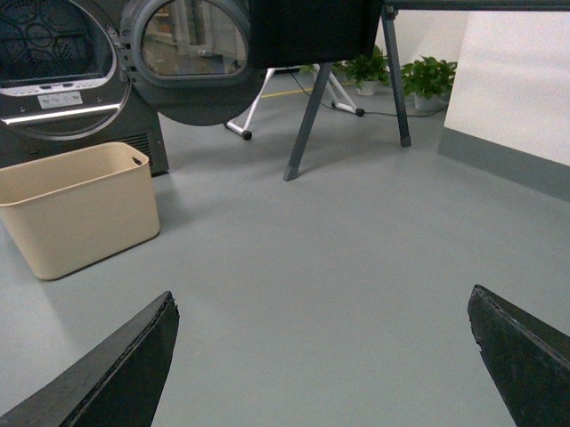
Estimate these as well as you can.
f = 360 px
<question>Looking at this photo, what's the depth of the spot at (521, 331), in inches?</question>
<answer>3.1 inches</answer>
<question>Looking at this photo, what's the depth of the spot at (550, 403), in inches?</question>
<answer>2.9 inches</answer>
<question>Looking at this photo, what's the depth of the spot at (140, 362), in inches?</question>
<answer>3.1 inches</answer>
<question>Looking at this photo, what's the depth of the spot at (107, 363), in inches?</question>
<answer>2.8 inches</answer>
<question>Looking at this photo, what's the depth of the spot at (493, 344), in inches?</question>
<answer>3.5 inches</answer>
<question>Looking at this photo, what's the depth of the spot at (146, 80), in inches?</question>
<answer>44.5 inches</answer>
